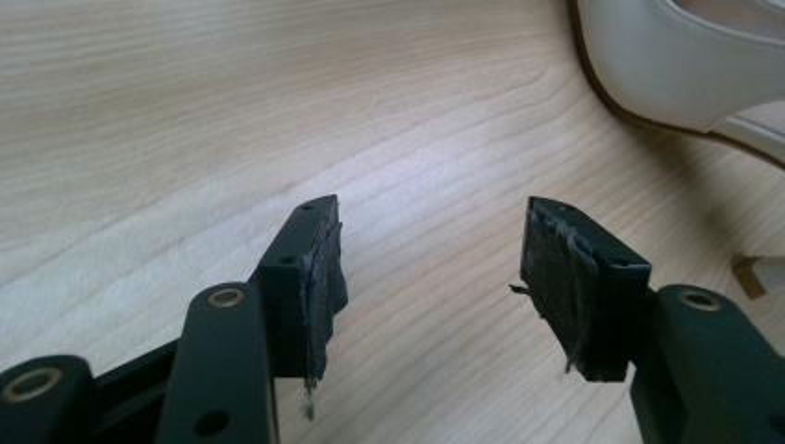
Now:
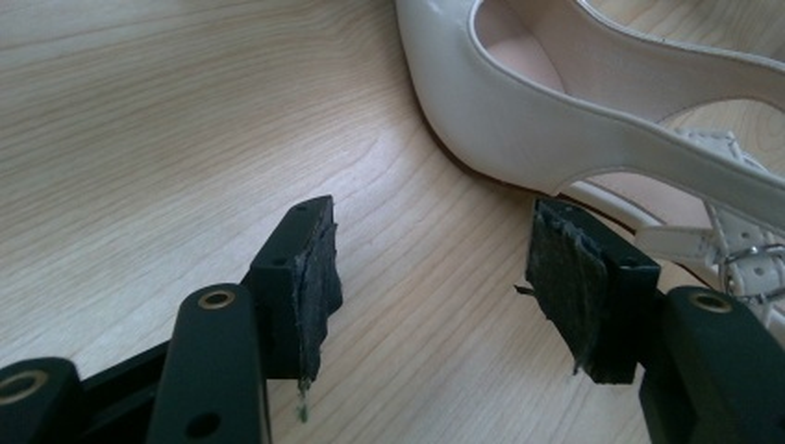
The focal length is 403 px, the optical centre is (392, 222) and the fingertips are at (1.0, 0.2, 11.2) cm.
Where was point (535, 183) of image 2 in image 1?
[688, 121]
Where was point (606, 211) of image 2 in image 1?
[757, 146]
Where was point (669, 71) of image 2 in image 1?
out of view
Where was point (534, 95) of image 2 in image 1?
[716, 37]
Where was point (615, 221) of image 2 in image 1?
[766, 156]
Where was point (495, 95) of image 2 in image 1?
[673, 37]
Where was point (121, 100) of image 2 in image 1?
out of view
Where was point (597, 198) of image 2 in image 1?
[749, 134]
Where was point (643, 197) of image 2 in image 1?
out of view
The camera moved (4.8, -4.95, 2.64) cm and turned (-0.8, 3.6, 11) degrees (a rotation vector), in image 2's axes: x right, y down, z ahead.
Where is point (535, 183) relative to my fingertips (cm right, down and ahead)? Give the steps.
Match in image 1: (688, 121)
Lens distortion: small
Without the rotation = (688, 121) rotated by (0.8, -3.6, -11) degrees = (628, 69)
Disparity in y = 69 - 183 = -114 px
Pixels from centre = 69 - 222 = -153 px
Depth = (focal length · move down - pixels from centre · move ahead) / disparity = (403 · (-4.95) - (-153) · 2.64) / (-114) = (-1994.85 - (-403.92)) / (-114) = -1590.93 / (-114) = 14.0 cm
Right of the camera = (x - centre x) · depth / focal length = (535 - 392) · 14.0 / 403 = 5.0 cm
Down from the camera = (y - centre y) · depth / focal length = (183 - 222) · 14.0 / 403 = -1.4 cm
Offset = (right, down, depth) - fingertips = (5.0, -1.4, 14.0) - (1.0, 0.2, 11.2) = (4.0, -1.6, 2.8) cm
If I closed now, would that point be between the fingertips? no
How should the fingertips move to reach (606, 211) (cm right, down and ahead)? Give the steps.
Match in image 1: (757, 146)
Lens distortion: small
Without the rotation = (757, 146) rotated by (0.8, -3.6, -11) degrees = (694, 81)
Disparity in y = 81 - 211 = -130 px
Pixels from centre = 81 - 222 = -141 px
Depth = (focal length · move down - pixels from centre · move ahead) / disparity = (403 · (-4.95) - (-141) · 2.64) / (-130) = (-1994.85 - (-372.24)) / (-130) = -1622.61 / (-130) = 12.5 cm
Right of the camera = (x - centre x) · depth / focal length = (606 - 392) · 12.5 / 403 = 6.6 cm
Down from the camera = (y - centre y) · depth / focal length = (211 - 222) · 12.5 / 403 = -0.3 cm
Offset = (right, down, depth) - fingertips = (6.6, -0.3, 12.5) - (1.0, 0.2, 11.2) = (5.6, -0.5, 1.3) cm
If I closed now, would that point be between the fingertips? no
